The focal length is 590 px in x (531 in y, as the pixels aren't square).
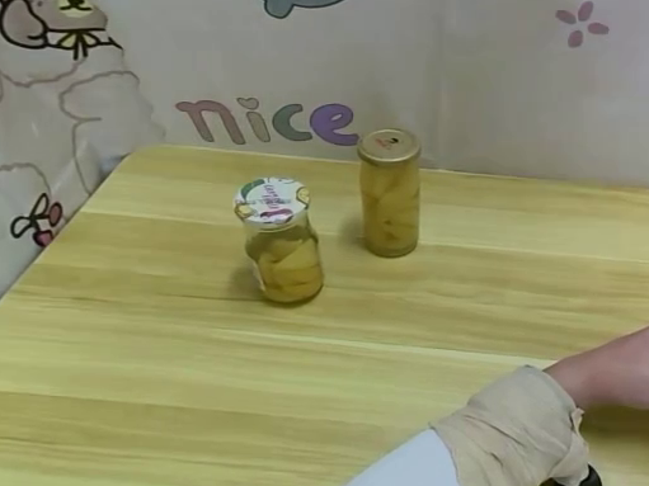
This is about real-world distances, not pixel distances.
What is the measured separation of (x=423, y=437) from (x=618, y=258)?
316 mm

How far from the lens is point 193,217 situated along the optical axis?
0.67 m

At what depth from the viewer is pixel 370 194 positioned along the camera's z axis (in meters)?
0.55

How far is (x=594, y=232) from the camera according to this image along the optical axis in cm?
58.5

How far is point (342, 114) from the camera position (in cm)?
66.3

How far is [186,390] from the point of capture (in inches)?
20.15

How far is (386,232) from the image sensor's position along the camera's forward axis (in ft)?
1.90

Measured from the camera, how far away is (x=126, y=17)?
0.61m

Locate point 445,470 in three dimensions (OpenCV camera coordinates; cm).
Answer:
(7.4, 15.7, 36.3)

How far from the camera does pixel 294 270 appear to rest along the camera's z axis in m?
0.54

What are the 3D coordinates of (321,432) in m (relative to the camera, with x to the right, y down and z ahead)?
(0.000, 0.164, 0.478)

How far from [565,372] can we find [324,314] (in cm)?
23.1

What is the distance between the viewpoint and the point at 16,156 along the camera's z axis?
1.987ft

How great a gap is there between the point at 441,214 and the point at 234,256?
0.709 feet

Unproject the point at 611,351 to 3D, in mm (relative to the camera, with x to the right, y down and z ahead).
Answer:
(207, 90, 400)
